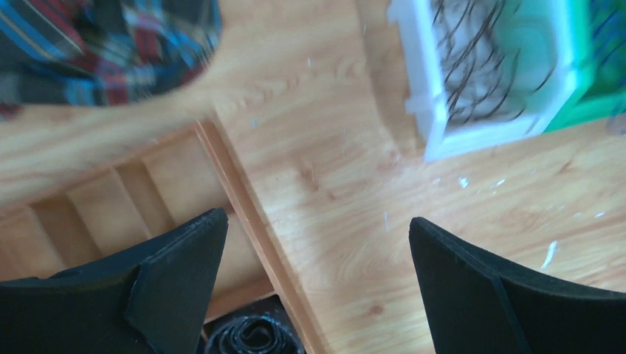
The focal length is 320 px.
Would the hand remain short of the wooden tray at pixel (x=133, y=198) following a 15 centimetres forward move along its axis? Reply YES or NO.
NO.

In the photo, does the wooden tray appear to the left of the hand? Reply YES or NO.
YES.

